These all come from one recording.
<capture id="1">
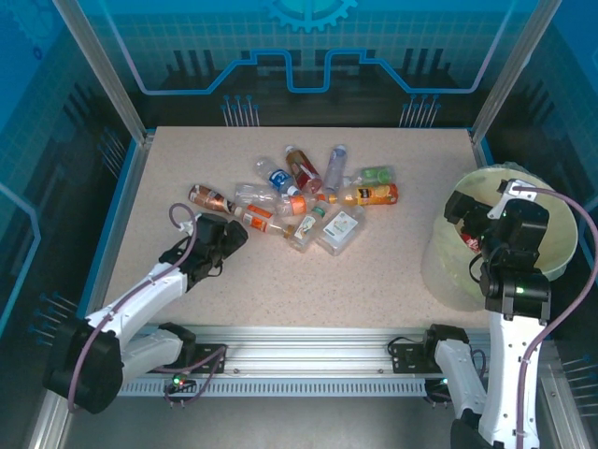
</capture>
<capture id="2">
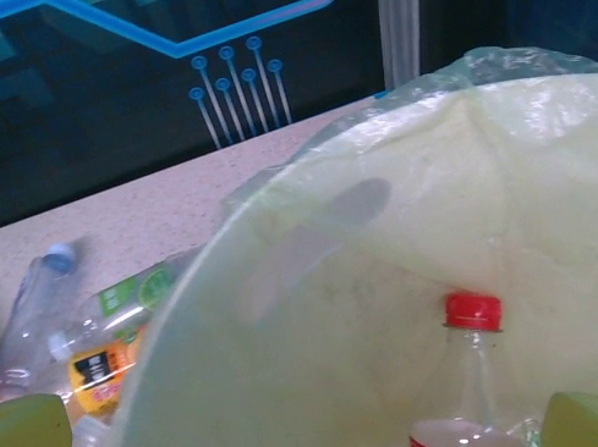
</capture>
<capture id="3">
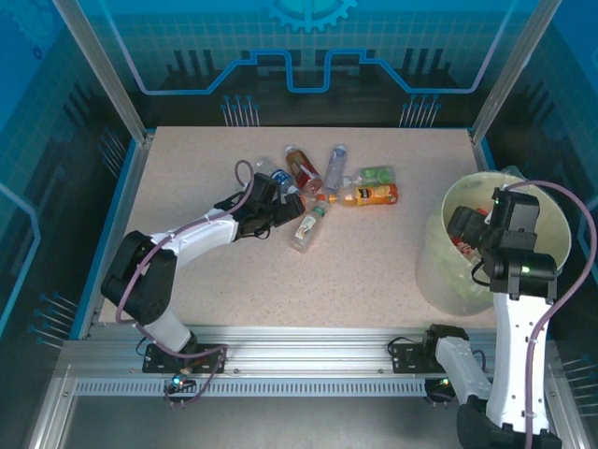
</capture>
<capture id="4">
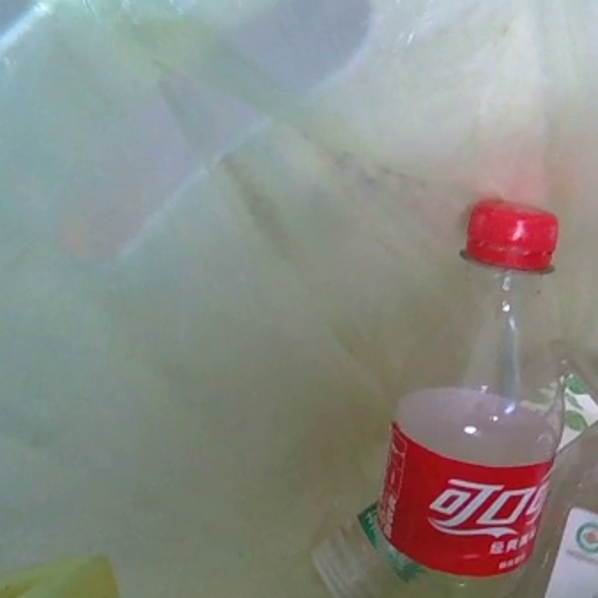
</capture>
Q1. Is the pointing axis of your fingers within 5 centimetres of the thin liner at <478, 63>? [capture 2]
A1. no

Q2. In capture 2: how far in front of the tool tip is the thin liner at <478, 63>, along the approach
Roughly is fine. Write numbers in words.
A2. thirteen centimetres

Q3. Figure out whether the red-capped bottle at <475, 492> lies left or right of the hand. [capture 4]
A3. right

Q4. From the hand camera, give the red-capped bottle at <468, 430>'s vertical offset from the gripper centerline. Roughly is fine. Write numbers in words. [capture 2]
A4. down: twelve centimetres

